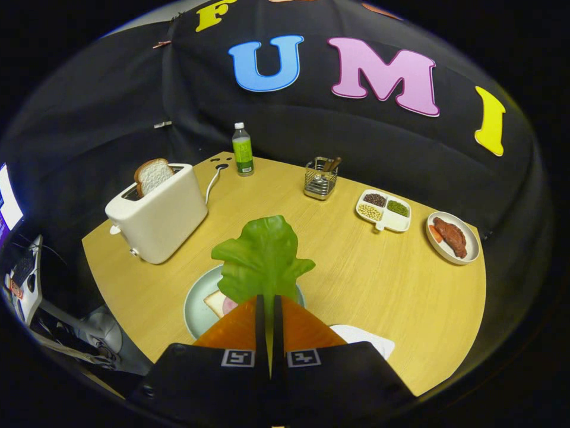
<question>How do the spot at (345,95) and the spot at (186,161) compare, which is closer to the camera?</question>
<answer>spot at (345,95)</answer>
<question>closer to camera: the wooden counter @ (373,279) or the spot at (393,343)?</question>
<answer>spot at (393,343)</answer>
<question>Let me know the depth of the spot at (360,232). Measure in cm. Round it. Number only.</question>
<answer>43</answer>
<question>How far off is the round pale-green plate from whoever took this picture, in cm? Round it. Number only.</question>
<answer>26</answer>
